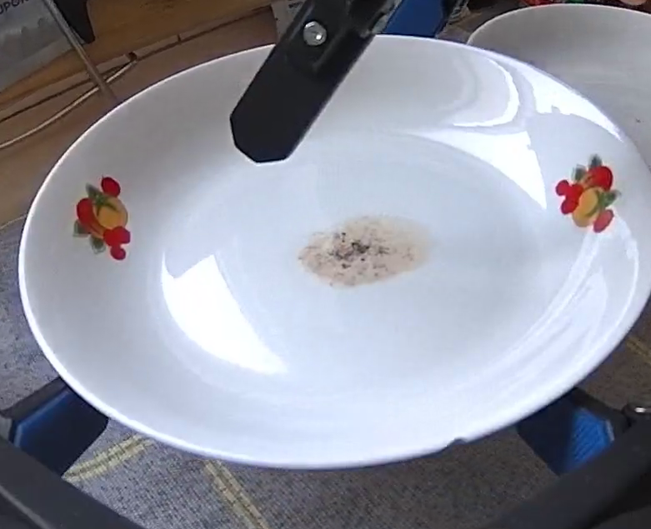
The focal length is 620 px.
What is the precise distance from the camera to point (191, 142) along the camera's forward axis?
19.4cm

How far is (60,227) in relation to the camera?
0.500 ft

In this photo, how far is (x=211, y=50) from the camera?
1.386ft

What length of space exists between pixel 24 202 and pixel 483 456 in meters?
0.267

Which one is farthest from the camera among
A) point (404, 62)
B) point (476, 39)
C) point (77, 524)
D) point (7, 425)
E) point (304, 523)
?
point (476, 39)

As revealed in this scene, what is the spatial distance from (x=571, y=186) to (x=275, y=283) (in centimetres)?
8.6

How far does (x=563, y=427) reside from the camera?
0.110 meters

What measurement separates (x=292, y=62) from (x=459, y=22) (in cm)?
32.3

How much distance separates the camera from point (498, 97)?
0.188 metres

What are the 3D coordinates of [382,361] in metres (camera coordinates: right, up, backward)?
(0.014, -0.024, -0.148)

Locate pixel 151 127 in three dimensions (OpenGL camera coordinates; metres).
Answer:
(-0.056, 0.043, -0.189)

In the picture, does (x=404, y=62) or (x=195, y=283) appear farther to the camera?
(x=404, y=62)

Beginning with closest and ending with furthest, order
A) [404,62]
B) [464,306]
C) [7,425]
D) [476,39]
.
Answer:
[7,425], [464,306], [404,62], [476,39]

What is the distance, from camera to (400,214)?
0.184 metres

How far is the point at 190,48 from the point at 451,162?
0.302 m

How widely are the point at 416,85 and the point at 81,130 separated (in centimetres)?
24.3

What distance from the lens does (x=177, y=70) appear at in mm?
407

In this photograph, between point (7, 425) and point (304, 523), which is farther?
point (304, 523)

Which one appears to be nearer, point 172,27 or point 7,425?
point 7,425

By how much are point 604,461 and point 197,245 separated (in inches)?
5.05

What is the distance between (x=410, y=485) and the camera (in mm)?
190

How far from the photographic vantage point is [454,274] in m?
0.167

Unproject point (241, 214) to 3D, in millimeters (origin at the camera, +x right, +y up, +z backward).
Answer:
(-25, 15, -184)
